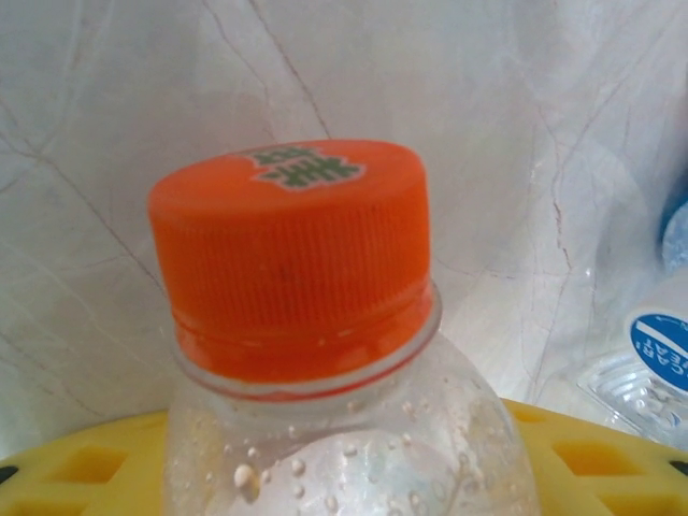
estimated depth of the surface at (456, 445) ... 6.2 cm.
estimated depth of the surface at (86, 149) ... 5.5 cm.
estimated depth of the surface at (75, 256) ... 6.0 cm.
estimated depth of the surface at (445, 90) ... 7.6 cm.
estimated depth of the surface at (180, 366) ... 7.0 cm.
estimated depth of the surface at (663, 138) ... 11.3 cm.
